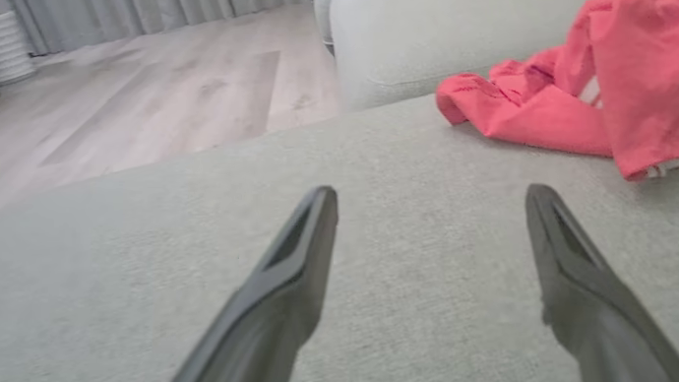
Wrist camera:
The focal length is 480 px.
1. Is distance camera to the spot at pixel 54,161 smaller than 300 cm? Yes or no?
Yes
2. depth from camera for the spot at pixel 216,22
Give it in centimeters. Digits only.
339.2
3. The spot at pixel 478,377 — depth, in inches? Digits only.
7.2
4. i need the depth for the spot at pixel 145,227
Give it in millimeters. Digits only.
348
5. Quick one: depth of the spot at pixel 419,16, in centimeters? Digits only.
79.8
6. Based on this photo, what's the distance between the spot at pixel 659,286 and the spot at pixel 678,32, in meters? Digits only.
0.141
